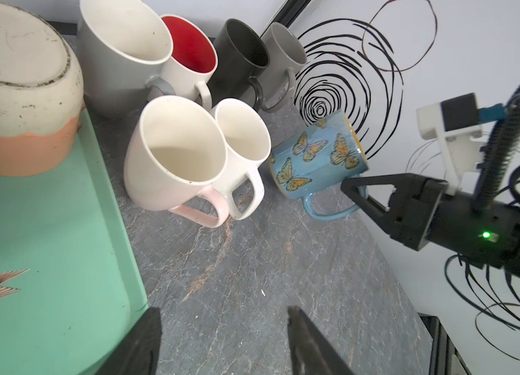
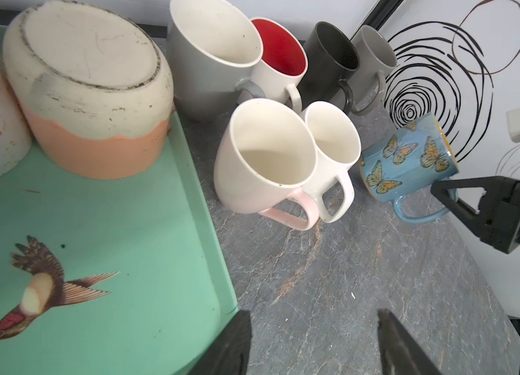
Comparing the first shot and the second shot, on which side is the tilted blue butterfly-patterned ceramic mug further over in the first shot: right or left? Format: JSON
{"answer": "left"}
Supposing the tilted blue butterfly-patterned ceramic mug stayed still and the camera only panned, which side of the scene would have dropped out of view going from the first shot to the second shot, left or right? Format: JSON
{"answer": "right"}
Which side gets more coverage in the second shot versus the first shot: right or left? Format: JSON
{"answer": "left"}
